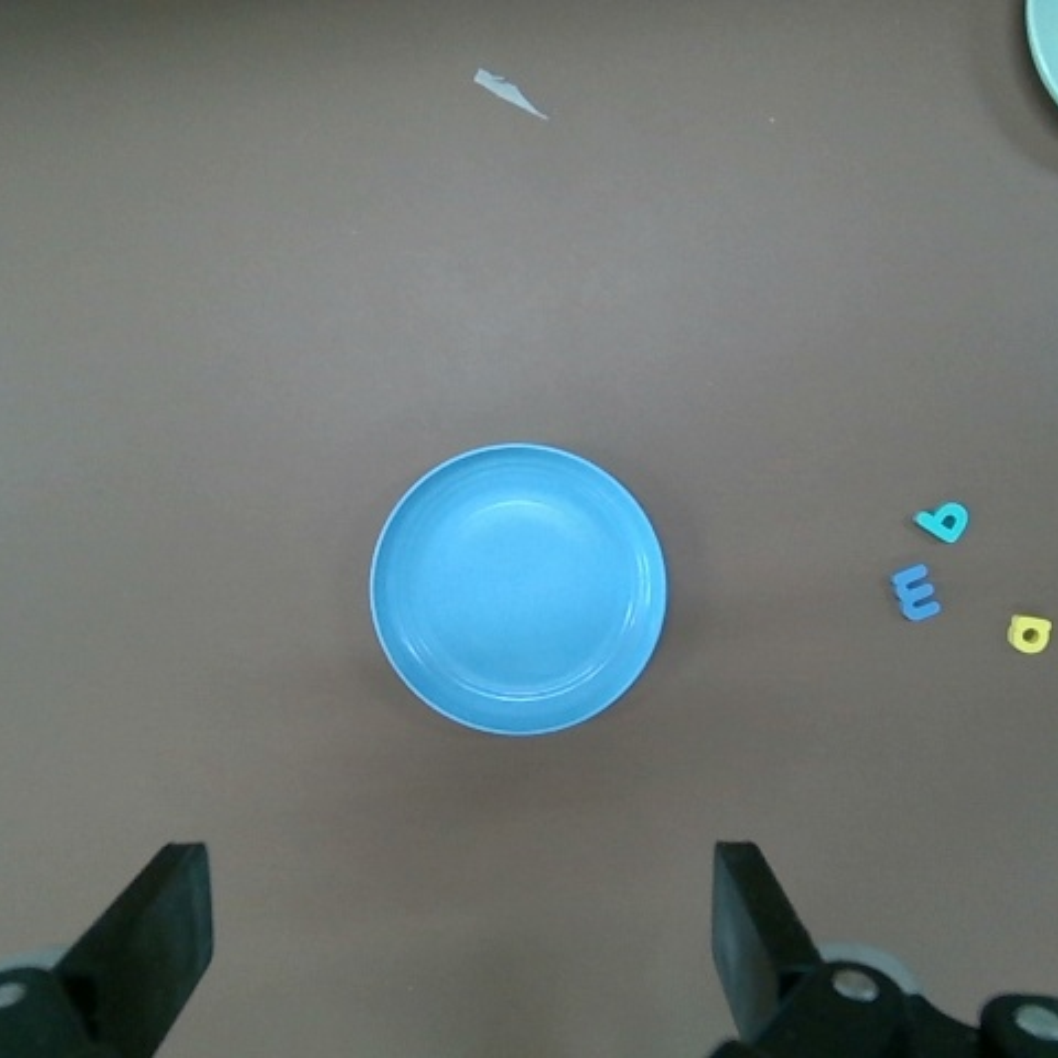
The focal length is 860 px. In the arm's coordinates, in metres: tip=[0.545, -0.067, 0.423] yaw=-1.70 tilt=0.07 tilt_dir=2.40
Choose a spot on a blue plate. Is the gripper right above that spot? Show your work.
Blue plate: at (519, 578)
Spot straight below the gripper: (528, 540)
Offset right in the picture ≈ -0.007 m
Offset up in the picture ≈ -0.026 m
Picture right, in the arm's axes = (cos(yaw), sin(yaw)) = (cos(-1.70), sin(-1.70)) = (-0.129, -0.992)
Picture up, in the arm's axes = (-sin(yaw), cos(yaw)) = (0.992, -0.129)
Move = offset right × picture right + offset up × picture up = -0.007 × (-0.129, -0.992) + (-0.026) × (0.992, -0.129) = (-0.025, 0.010) m
Target = tip + move = (0.545, -0.067) + (-0.025, 0.010) = (0.520, -0.057) m
Distance to move = √((-0.025)² + 0.010²) = 0.027 m
Lined up (within 0.02 m)? 0.027 ≥ 0.02, so no
